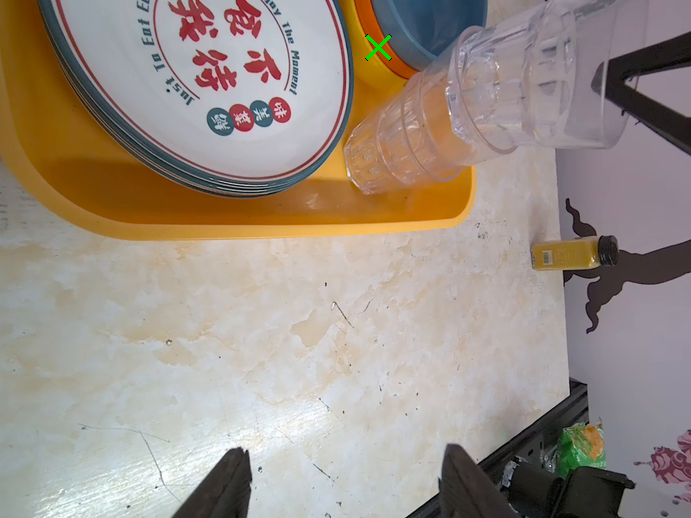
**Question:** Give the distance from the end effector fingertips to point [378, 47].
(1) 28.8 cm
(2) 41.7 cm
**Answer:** 1

